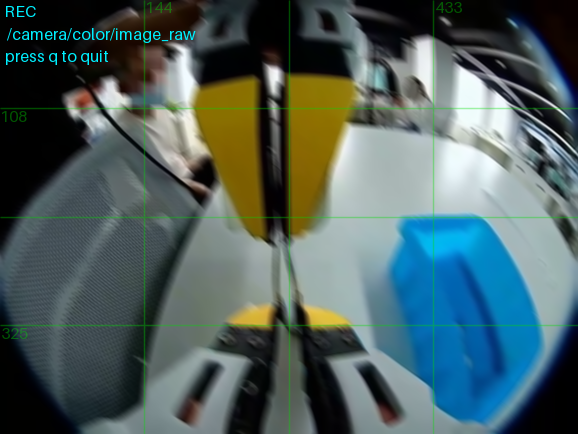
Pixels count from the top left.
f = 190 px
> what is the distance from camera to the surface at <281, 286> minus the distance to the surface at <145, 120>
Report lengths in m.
-0.292 m
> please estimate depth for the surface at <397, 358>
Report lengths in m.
0.094 m
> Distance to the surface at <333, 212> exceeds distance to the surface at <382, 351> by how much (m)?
0.123 m
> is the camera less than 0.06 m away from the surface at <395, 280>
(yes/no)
no
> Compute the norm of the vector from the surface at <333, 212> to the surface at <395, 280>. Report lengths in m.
0.110 m
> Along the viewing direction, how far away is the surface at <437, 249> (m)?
0.144 m
